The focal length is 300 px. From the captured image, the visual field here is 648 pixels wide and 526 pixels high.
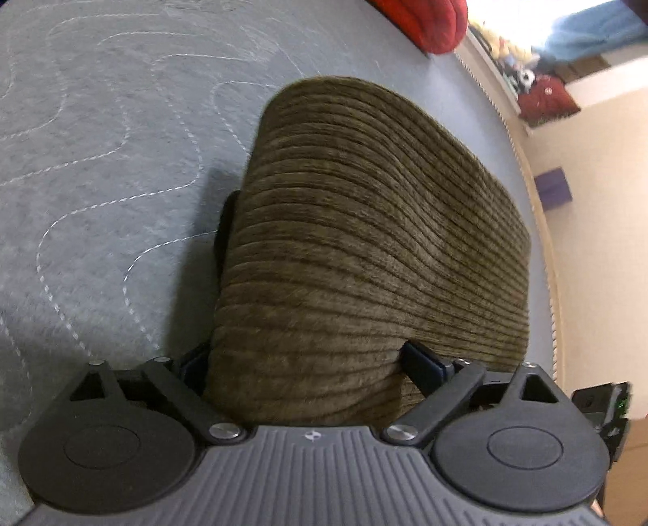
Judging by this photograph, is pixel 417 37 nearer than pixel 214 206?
No

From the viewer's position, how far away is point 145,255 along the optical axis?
16.1cm

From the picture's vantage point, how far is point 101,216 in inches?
5.75

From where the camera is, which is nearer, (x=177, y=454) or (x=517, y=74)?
(x=177, y=454)

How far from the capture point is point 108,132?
0.505 ft

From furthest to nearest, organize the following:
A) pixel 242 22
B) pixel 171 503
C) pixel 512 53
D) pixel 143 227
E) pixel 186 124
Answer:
pixel 512 53
pixel 242 22
pixel 186 124
pixel 143 227
pixel 171 503

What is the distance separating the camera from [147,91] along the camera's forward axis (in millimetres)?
176

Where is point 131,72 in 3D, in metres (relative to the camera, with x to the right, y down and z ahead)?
(-0.152, -0.161, 0.168)

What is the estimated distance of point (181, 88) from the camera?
0.196 m

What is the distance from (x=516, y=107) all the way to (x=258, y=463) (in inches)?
69.10

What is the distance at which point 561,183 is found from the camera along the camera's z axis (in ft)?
3.650

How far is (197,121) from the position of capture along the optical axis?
201 mm

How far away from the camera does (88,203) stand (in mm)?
141

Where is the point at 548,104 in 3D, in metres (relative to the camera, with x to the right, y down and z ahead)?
(1.173, -0.861, 1.031)

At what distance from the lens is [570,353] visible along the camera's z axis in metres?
1.039

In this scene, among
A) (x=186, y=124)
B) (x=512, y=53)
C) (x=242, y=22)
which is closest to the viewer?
(x=186, y=124)

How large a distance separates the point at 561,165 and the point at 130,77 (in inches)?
74.55

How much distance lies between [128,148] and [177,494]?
20.4cm

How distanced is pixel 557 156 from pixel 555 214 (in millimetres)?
372

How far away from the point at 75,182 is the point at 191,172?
0.277 feet

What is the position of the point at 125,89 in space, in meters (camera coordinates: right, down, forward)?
(-0.149, -0.140, 0.164)

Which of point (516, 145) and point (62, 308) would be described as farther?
point (516, 145)

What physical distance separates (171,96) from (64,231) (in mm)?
133
